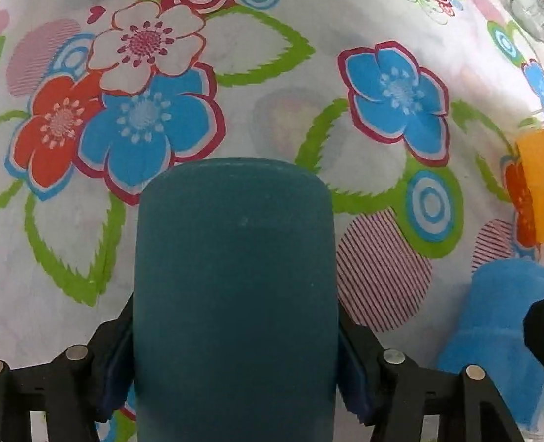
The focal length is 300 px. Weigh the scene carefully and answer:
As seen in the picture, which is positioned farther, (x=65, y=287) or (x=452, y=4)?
(x=452, y=4)

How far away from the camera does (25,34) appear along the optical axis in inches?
5.16

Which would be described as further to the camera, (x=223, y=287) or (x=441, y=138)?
(x=441, y=138)

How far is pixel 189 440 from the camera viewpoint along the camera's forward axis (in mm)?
67

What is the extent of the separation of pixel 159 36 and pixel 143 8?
0.03 meters

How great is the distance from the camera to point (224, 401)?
0.07m

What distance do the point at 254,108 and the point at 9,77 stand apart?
0.548ft

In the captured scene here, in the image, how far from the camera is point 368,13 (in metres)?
0.17

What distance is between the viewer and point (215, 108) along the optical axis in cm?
13.9

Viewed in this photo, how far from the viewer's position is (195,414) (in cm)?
6.8

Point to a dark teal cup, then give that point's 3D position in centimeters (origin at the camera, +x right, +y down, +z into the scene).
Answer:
[235, 325], at (-0.9, 2.7, 7.4)

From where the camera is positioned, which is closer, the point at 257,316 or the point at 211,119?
the point at 257,316

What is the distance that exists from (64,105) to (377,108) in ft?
0.56

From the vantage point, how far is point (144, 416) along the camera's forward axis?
0.245 feet

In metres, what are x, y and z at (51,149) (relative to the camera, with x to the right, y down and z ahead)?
(-0.114, -0.038, 0.124)

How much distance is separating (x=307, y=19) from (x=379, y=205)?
12.0cm

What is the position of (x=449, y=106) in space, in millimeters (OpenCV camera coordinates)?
(117, -72, 160)

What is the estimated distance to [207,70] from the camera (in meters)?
0.14
